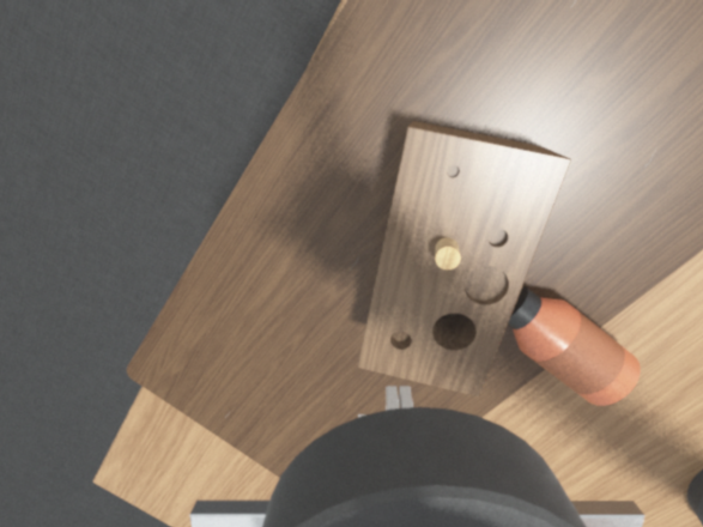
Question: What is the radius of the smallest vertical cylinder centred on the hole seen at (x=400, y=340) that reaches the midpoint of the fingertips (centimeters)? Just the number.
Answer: 3.5

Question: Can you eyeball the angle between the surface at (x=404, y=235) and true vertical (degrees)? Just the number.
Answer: 90

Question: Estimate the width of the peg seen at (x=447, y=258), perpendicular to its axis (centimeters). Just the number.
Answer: 1.4

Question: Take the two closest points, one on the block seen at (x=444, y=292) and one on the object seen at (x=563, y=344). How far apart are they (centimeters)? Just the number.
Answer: 0.4

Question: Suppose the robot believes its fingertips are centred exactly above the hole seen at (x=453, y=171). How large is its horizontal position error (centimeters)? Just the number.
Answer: 8.2

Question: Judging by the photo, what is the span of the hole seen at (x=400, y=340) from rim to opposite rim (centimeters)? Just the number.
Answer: 1.5

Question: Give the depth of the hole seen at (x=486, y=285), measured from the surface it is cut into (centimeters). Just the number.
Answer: 0.7

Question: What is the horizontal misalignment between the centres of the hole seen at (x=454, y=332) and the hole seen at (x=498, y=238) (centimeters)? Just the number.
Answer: 6.9

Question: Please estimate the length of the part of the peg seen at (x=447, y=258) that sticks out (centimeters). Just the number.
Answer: 1.7

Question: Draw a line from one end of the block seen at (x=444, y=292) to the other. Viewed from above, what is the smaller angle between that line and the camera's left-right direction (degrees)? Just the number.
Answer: 81

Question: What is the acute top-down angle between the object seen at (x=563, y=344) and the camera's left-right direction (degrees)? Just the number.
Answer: 35

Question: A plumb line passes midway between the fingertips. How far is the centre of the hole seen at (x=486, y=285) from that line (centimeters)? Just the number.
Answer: 4.8

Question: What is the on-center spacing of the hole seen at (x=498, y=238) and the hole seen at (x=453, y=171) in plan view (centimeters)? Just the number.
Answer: 4.8

